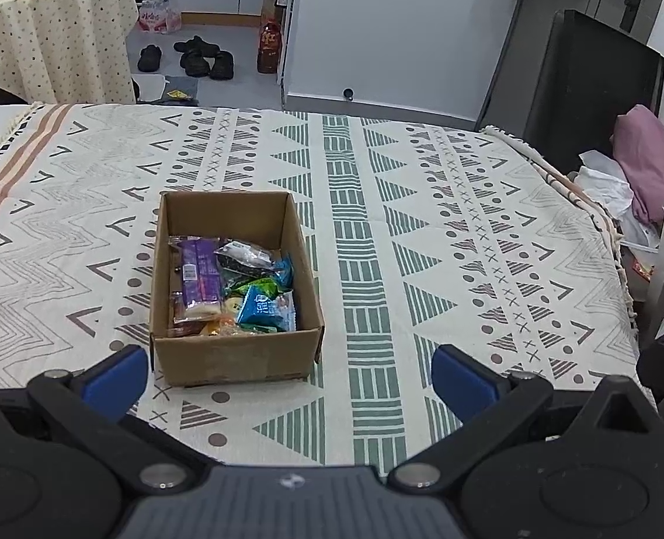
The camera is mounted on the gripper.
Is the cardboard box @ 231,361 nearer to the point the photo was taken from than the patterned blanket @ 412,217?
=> yes
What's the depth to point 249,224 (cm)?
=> Approximately 51.3 centimeters.
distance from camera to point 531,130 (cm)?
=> Roughly 89.9 centimeters.
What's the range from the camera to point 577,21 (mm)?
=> About 723 millimeters.
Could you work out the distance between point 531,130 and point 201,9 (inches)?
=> Around 95.4 inches, point to point.
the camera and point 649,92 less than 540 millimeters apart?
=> no
